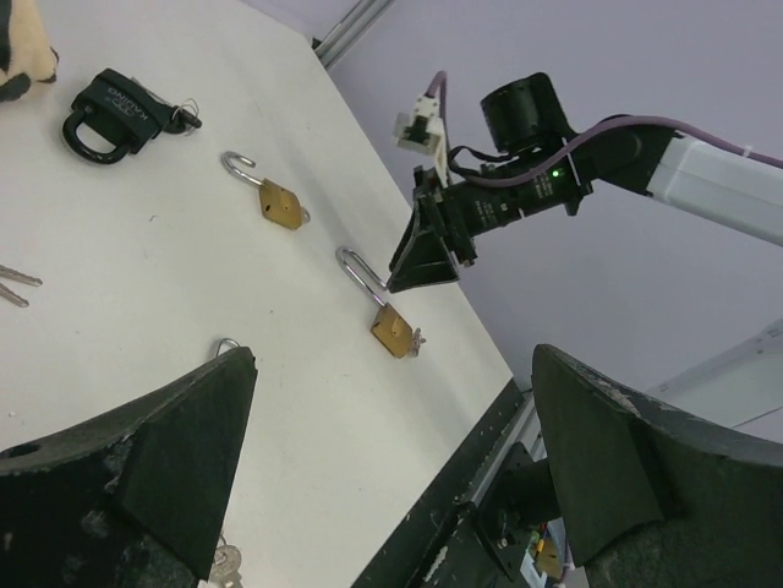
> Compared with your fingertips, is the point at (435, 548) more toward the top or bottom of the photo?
Bottom.
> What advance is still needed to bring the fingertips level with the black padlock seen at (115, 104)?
260 mm.
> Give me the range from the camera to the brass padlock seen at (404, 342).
533 mm.
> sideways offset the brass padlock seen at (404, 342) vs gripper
Right 10 mm.
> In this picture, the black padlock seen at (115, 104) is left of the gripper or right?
Left.
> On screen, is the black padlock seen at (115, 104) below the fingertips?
No.
